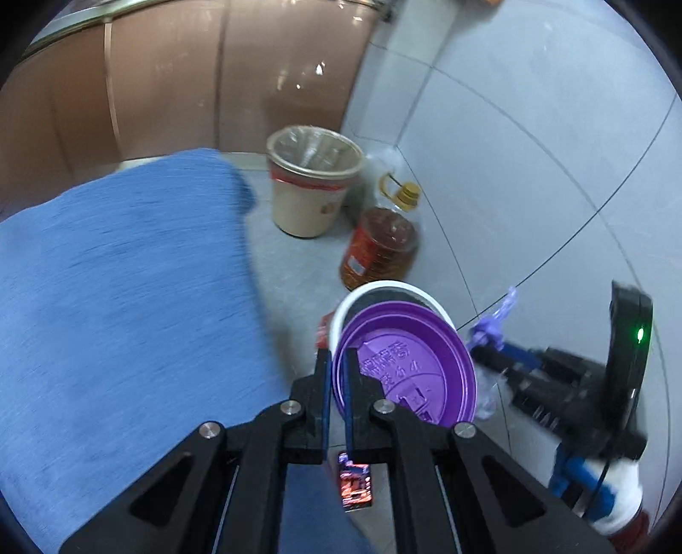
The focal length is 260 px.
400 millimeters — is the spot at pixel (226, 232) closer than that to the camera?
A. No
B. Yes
B.
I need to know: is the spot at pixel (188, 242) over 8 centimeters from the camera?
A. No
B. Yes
B.
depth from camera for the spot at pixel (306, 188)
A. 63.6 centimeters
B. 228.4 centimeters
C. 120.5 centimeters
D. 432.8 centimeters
A.
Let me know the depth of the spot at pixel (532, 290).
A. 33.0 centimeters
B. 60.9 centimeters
A.
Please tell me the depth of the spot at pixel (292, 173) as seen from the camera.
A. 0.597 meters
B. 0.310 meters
A.
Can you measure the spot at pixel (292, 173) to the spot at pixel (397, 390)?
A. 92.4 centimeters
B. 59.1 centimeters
B.
